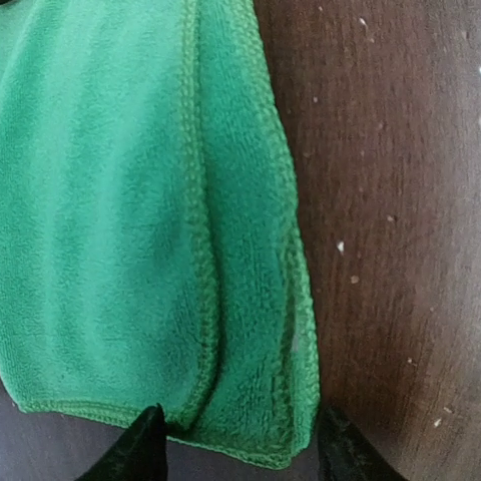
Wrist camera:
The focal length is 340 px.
What movement along the gripper's own three axes takes its tips to the green towel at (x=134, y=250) in centimetres?
Answer:
3.5 left; 4.3 up; 3.3 forward
